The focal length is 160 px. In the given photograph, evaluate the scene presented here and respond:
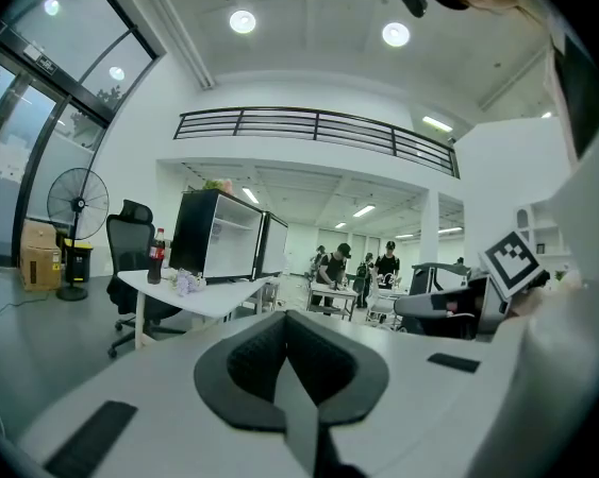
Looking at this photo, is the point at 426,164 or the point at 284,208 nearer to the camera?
the point at 426,164

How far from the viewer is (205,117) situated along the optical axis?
264.7cm

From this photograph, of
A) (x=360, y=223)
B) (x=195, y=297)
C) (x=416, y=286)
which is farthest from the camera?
(x=360, y=223)

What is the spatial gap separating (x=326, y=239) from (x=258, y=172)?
10.948 feet

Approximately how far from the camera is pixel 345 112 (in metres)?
2.70

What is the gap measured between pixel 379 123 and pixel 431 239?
2.40 m

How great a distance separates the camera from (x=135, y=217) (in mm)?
975

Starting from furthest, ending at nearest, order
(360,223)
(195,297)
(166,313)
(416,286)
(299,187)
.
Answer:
(360,223) > (299,187) > (416,286) > (166,313) > (195,297)

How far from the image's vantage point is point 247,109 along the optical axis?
104.33 inches

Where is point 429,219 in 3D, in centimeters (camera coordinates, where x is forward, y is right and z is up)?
(243.5, 228.5, 33.1)

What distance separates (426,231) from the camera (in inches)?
98.16

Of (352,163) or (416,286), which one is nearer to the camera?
(416,286)

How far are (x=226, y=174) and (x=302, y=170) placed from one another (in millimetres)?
1874

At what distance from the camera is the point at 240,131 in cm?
264.5

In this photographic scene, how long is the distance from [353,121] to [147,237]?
12.128 feet

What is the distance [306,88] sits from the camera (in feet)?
8.98

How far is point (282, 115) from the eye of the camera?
104.18 inches

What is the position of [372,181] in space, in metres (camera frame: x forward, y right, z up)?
(2.770, 1.370, 1.063)

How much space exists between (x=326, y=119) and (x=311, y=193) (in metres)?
1.84

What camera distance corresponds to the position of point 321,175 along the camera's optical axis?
3.20 m

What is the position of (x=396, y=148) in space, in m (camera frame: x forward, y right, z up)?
(2.637, 1.899, 1.734)

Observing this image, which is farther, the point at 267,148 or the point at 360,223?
the point at 360,223

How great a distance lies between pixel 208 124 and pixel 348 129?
288.1cm
